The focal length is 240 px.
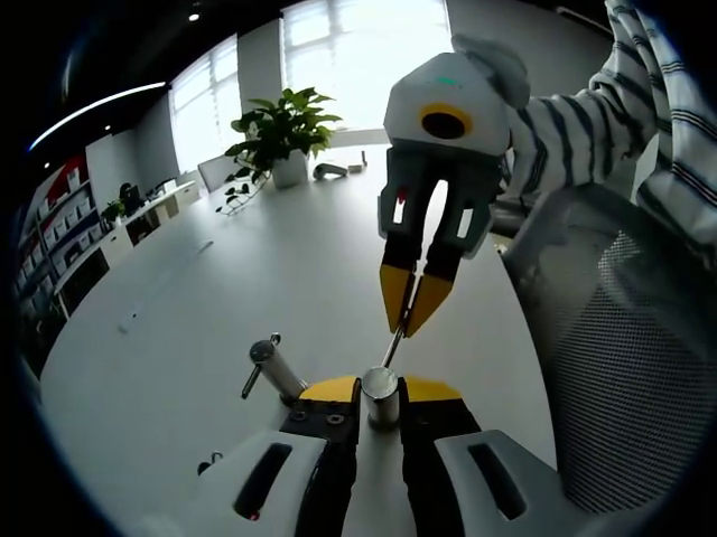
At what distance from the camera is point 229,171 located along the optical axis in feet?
4.315

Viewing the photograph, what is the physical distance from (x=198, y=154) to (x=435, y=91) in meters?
3.975

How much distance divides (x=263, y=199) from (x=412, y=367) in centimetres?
67.3

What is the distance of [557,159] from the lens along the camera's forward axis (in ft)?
0.487

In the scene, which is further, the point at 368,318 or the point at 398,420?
the point at 368,318

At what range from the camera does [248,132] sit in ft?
2.117

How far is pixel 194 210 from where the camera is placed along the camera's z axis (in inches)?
28.91

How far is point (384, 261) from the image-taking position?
15.6 cm

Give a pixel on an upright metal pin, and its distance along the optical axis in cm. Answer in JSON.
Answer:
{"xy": [381, 398], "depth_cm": 11.2}

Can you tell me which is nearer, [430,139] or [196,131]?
[430,139]

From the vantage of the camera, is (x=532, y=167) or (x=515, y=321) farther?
(x=515, y=321)

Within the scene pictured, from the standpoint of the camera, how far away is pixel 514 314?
22.5 cm

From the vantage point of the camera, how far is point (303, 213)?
50.6 cm

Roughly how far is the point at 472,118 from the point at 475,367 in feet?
0.610

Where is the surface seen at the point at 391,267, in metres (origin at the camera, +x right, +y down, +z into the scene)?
(0.010, -0.004, 0.155)

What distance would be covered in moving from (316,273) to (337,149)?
5.227 ft

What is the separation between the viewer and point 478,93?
82 millimetres

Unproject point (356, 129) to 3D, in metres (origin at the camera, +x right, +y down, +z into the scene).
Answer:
(-0.202, -1.472, 2.097)
